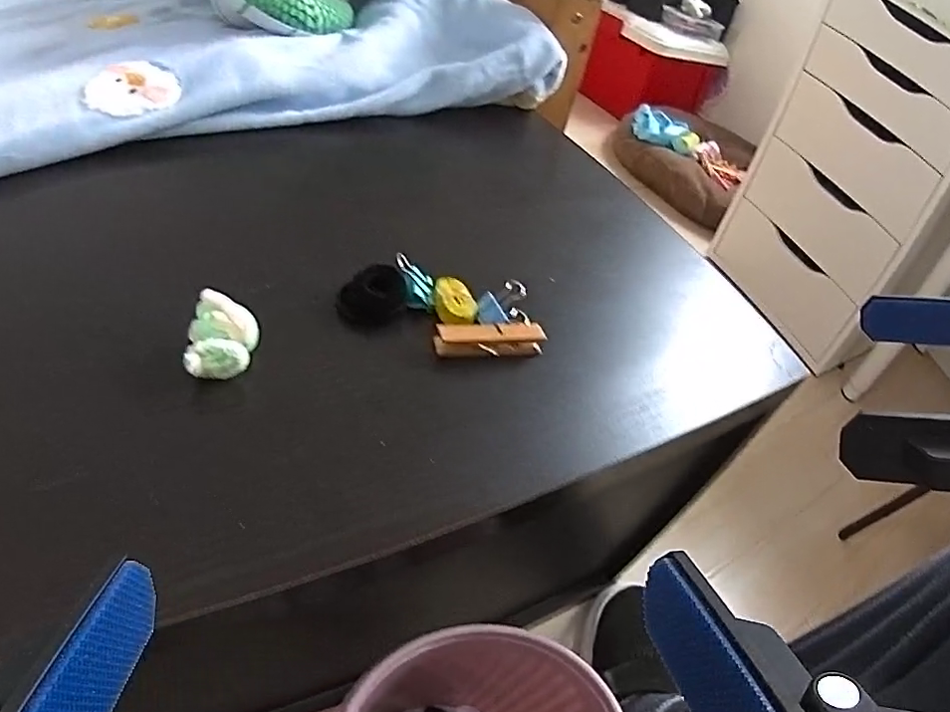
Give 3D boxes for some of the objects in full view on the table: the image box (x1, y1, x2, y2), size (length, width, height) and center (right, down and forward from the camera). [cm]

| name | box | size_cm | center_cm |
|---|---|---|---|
| black hair tie | [336, 264, 408, 327] | [3.4, 3.0, 1.8] | [-5.5, -3.2, 33.6] |

